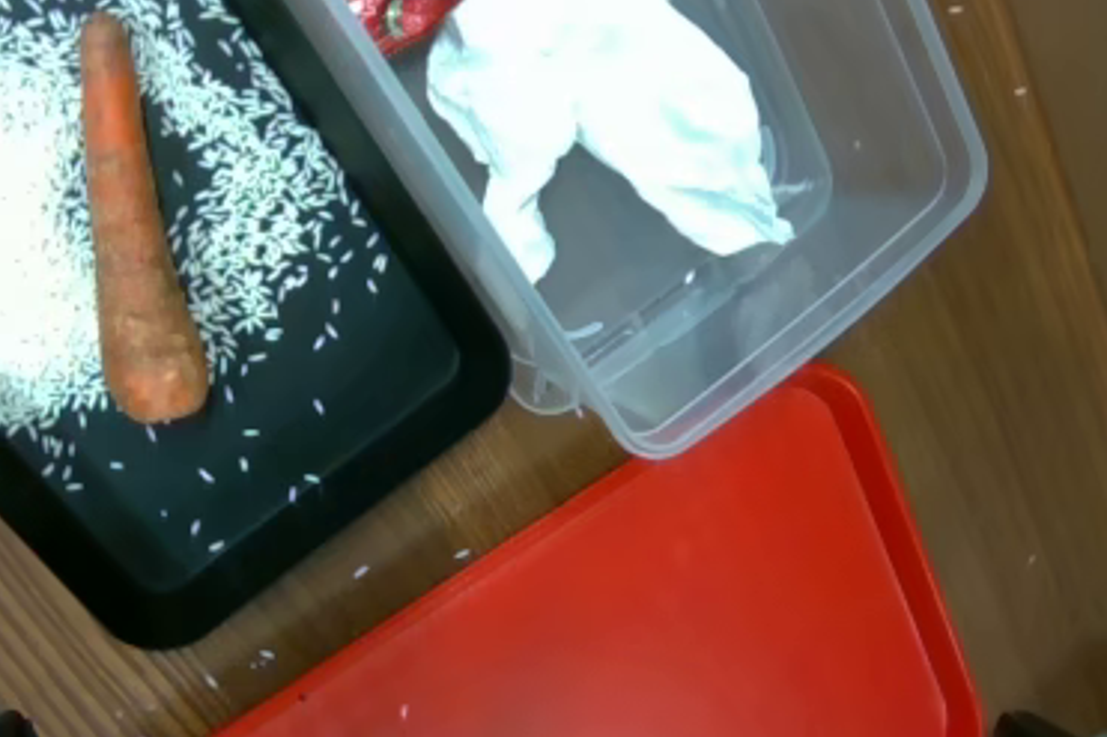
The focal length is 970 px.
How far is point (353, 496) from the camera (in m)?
0.410
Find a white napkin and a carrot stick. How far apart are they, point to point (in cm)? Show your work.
White napkin: at (571, 61), depth ~ 37.5 cm
Carrot stick: at (153, 374), depth ~ 34.3 cm
Gap across the image ~ 19.4 cm
Depth gap = 37.5 - 34.3 = 3.2 cm
Distance = sqrt(gap across the image**2 + depth gap**2) = sqrt(19.4**2 + 3.2**2) = 19.7 cm
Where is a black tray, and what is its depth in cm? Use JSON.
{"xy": [407, 383], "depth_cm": 41.5}
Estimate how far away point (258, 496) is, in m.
0.402
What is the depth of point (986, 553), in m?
0.555
